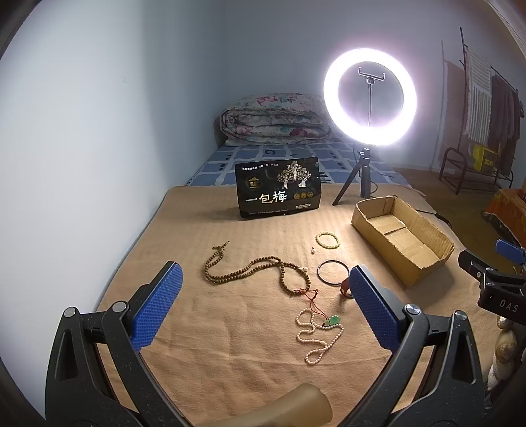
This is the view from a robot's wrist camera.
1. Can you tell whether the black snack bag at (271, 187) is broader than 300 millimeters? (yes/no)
No.
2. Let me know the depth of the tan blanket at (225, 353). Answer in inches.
10.1 inches.
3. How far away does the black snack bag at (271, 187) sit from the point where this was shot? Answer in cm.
54.7 centimeters.
